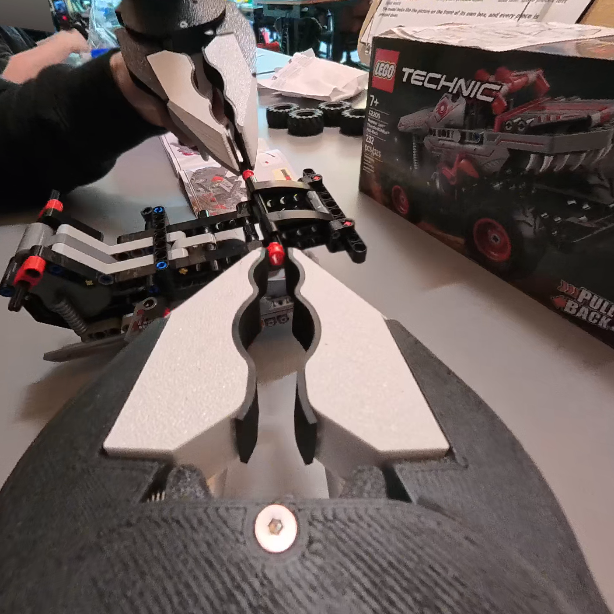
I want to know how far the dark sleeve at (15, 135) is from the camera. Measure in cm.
30.5

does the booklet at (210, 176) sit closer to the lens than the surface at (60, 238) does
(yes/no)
no

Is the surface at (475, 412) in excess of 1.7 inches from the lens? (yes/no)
yes

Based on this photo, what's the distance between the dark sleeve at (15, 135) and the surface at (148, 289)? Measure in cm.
28.7

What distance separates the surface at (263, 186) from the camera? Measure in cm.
19.2

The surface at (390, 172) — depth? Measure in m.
0.333

